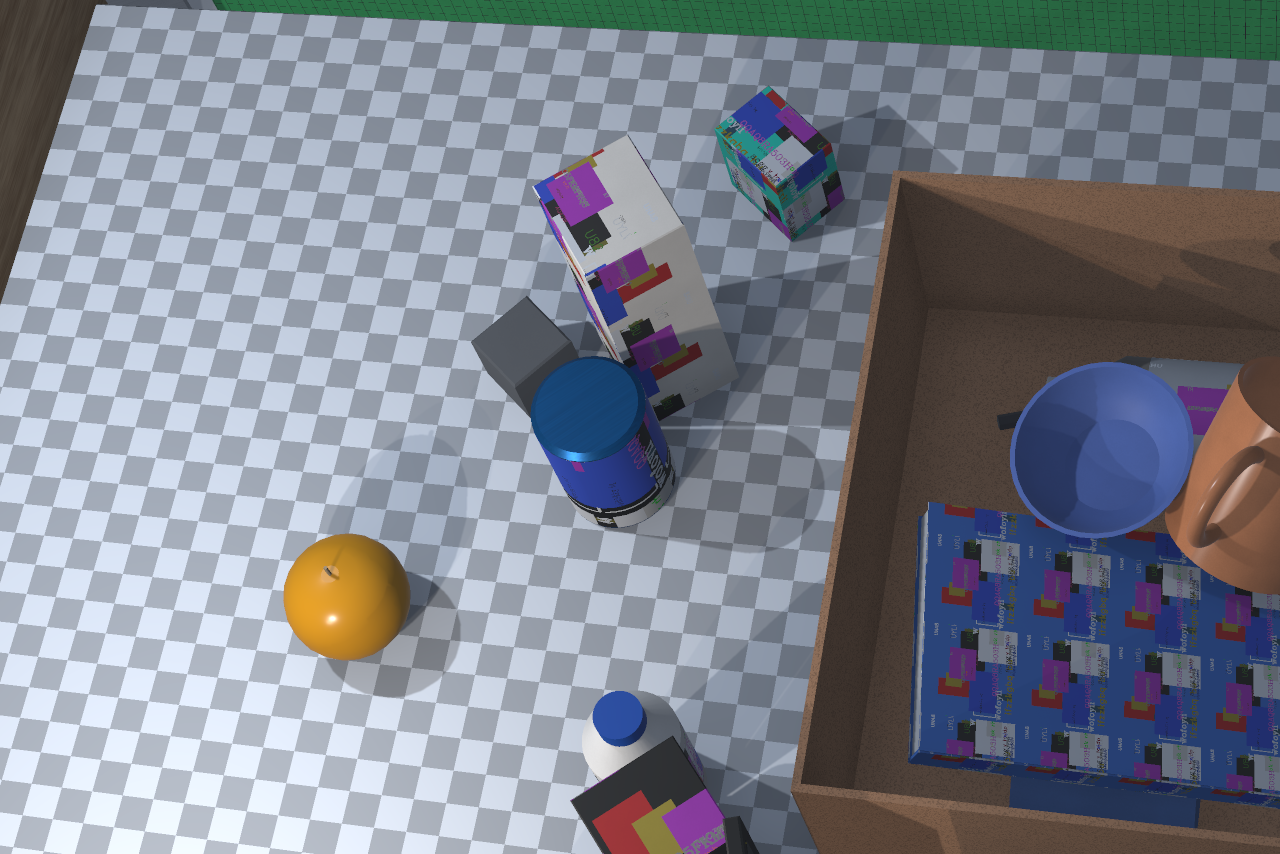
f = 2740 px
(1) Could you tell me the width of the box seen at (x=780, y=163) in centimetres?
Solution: 10 cm
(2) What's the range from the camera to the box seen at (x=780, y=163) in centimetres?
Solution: 181 cm
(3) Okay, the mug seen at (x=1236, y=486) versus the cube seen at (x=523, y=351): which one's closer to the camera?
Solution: the mug
